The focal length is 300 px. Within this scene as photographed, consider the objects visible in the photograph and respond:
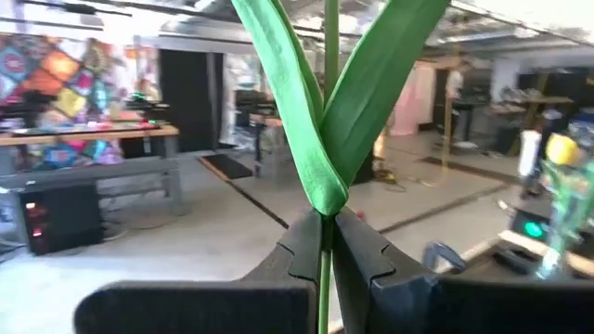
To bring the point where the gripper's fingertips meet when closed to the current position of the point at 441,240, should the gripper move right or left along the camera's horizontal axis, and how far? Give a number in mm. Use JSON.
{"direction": "right", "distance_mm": 1210}

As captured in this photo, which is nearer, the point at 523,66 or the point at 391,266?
the point at 391,266

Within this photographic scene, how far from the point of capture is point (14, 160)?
7.465ft

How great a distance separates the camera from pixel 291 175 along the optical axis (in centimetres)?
417.3

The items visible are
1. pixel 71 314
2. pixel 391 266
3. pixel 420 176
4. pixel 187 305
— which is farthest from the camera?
pixel 420 176

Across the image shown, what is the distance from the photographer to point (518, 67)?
473.4 centimetres

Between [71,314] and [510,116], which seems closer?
[71,314]

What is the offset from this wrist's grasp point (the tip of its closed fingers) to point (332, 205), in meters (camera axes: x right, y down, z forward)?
(0.000, -0.008, -0.017)

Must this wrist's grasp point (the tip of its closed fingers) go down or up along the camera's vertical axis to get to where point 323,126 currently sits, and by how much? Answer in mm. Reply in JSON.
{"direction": "up", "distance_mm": 33}

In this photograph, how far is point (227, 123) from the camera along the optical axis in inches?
189.50

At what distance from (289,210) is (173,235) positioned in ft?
3.701

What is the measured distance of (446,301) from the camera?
0.035 metres

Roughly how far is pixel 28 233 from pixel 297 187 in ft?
8.339

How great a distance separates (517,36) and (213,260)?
546.0 cm

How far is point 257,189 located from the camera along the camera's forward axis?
3678 millimetres

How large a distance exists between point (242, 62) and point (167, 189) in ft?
8.266

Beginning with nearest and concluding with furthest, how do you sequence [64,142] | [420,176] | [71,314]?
[71,314] < [64,142] < [420,176]

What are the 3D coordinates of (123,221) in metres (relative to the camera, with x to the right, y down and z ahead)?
(-1.627, 0.480, 2.777)

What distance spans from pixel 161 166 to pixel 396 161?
3679 mm

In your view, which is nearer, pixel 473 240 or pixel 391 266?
pixel 391 266

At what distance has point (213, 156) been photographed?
5065 millimetres

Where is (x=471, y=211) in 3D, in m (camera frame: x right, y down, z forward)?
(1.825, 0.447, 3.154)

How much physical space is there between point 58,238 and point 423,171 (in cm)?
441.7

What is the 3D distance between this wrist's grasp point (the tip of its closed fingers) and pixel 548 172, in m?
0.583

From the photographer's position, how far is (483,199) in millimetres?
3469

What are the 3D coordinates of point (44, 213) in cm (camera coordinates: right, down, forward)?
(-188.4, 32.7, 220.0)

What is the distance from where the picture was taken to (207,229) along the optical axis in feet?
8.794
